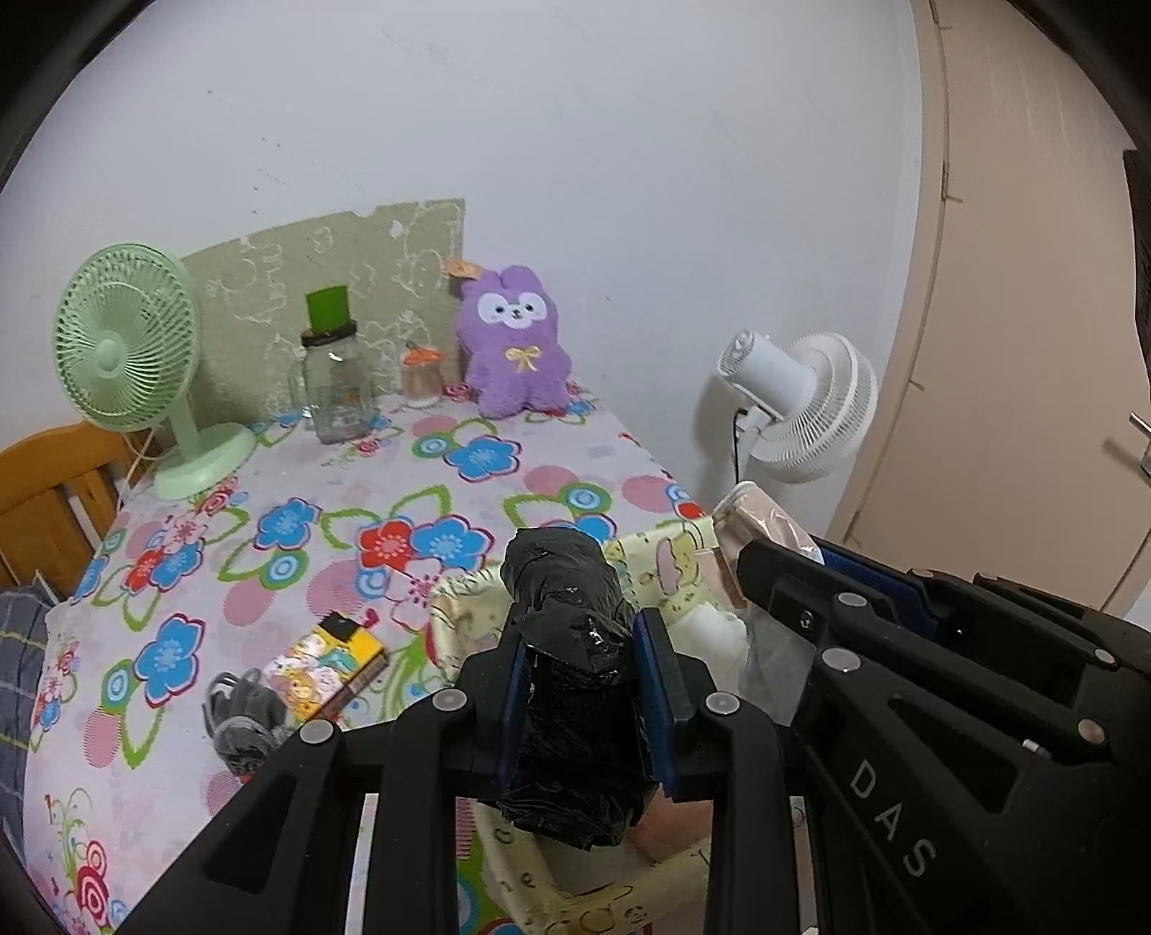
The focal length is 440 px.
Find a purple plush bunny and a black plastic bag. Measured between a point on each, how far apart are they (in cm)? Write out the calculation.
Purple plush bunny: pixel (505, 323), depth ≈ 52.2 cm
Black plastic bag: pixel (581, 787), depth ≈ 9.5 cm
Gap across the image ≈ 31.3 cm
Depth gap = 52.2 - 9.5 = 42.7 cm
Total distance = √(gap across the image² + depth gap²) = √(31.3² + 42.7²) = 52.9 cm
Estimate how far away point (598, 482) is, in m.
0.44
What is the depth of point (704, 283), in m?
0.70
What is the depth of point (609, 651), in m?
0.11
